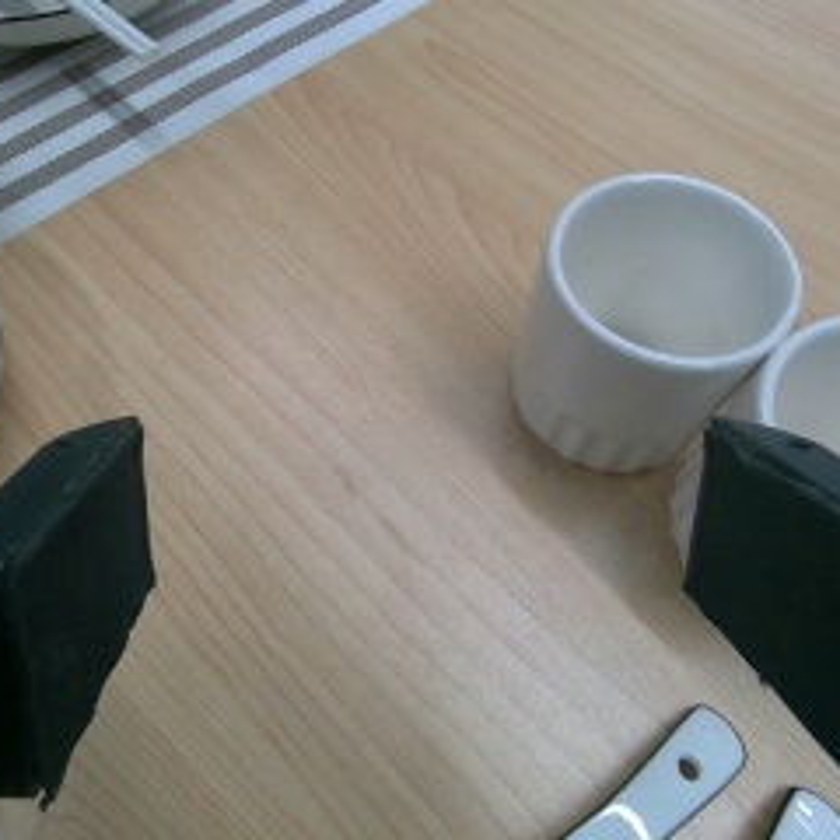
Assess: is the ribbed cup seen at <659, 316> too wide for a finger spread of 10 centimeters? Reply YES or NO. Answer: NO
Which side of the image should the ribbed cup seen at <659, 316> move toward to become horizontally centred? Answer: left
